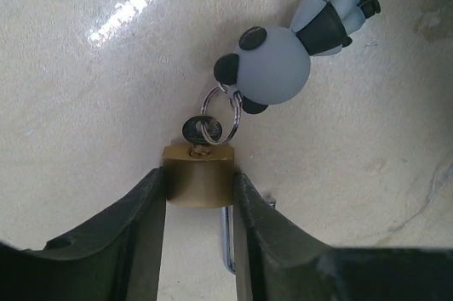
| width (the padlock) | 0.03 metres |
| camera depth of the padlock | 0.13 metres |
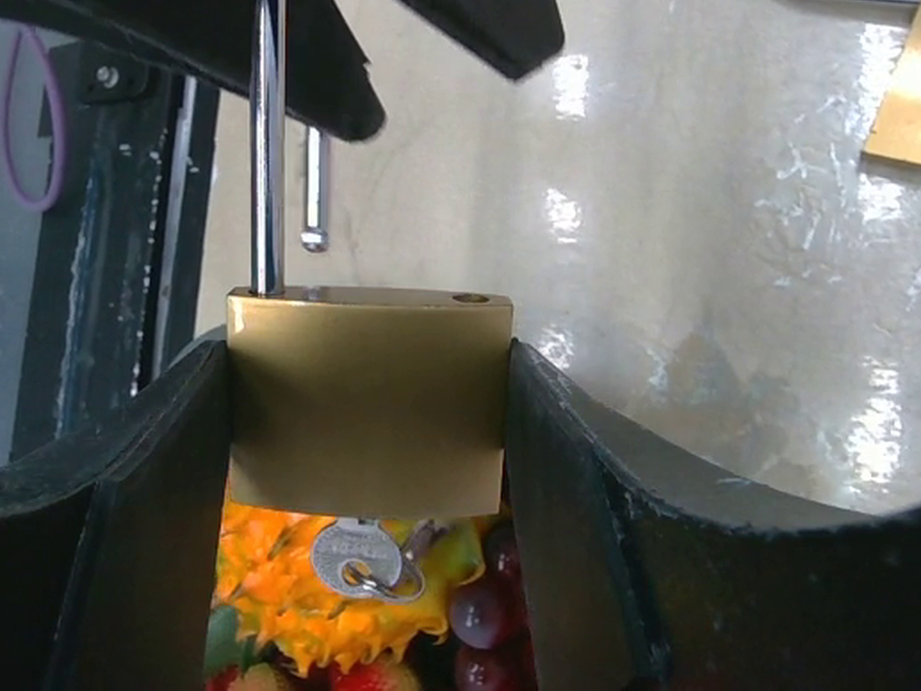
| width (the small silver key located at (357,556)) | 0.02 metres |
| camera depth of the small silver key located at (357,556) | 0.16 metres |
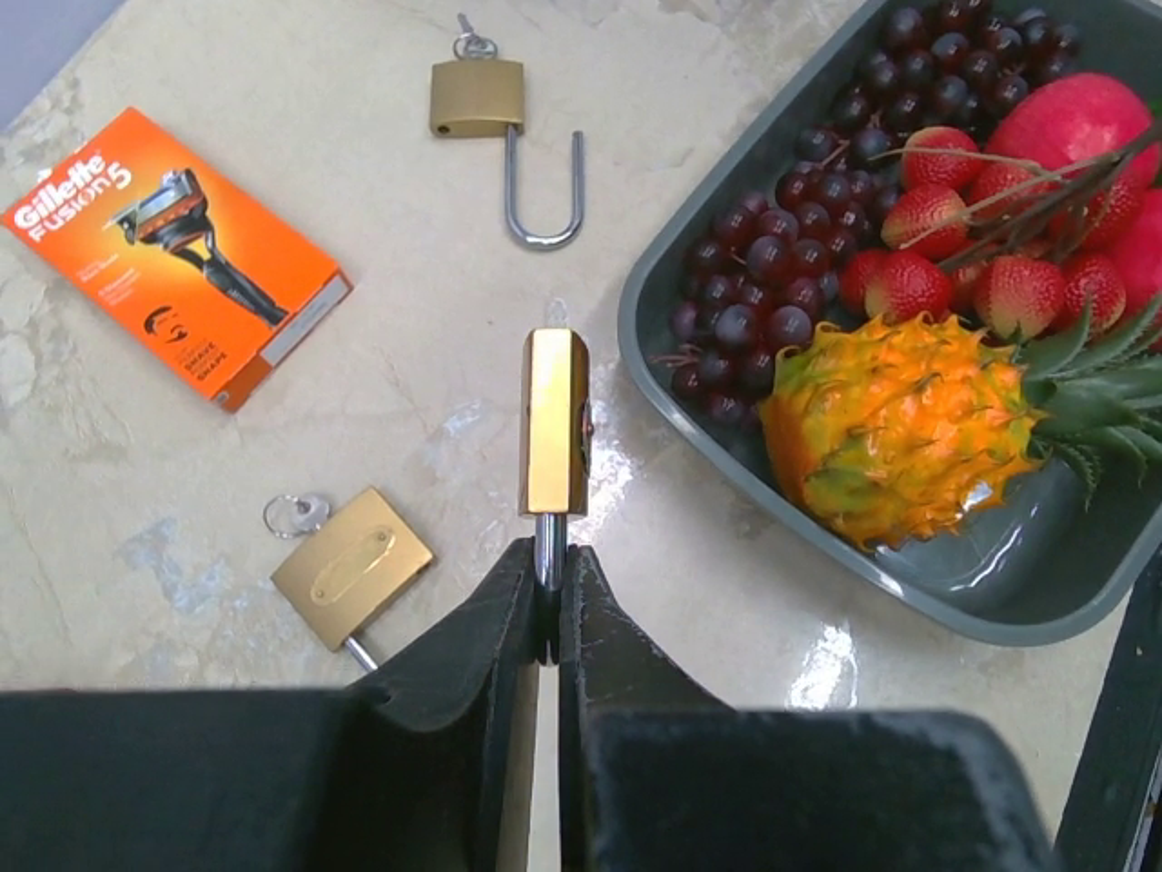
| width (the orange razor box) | 0.10 metres |
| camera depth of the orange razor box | 0.38 metres |
